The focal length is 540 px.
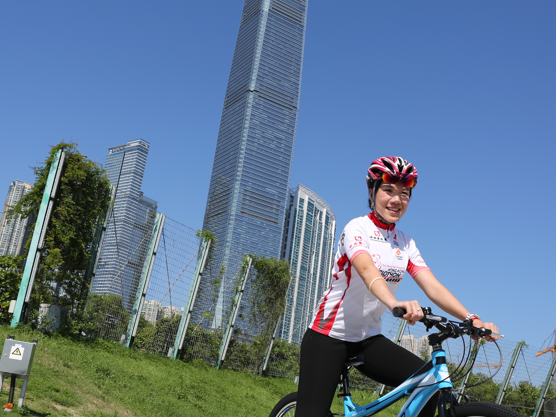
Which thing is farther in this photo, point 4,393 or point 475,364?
point 4,393

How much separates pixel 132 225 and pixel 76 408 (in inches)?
187

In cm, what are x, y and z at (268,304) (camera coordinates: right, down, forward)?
(-24, 235, 1328)

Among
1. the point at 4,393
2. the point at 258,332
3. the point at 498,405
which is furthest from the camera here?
the point at 258,332

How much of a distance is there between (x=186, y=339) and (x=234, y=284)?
178 centimetres

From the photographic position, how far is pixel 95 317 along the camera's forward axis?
33.4ft

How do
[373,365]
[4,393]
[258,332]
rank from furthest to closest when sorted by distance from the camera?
[258,332] > [4,393] > [373,365]

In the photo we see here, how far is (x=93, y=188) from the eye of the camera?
33.8 feet

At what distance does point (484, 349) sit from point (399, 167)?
1.60m

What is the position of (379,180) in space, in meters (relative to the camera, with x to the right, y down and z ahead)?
(0.54, -0.15, 2.91)

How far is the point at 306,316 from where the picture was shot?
15649 mm

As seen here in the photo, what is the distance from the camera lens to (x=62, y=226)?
31.7 ft

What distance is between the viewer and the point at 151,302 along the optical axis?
10.9 meters

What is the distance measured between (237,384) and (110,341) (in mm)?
2855

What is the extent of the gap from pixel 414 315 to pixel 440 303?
0.54 meters

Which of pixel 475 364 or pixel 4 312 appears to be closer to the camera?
pixel 475 364

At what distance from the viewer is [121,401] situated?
25.8ft

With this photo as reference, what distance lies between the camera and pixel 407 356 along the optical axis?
2.76m

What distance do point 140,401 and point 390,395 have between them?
21.4 ft

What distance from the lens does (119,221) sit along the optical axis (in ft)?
35.3

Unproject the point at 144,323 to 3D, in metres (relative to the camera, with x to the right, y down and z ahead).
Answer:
(-2.70, 2.33, 10.87)

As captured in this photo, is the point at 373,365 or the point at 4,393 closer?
the point at 373,365

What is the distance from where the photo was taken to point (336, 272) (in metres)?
2.84
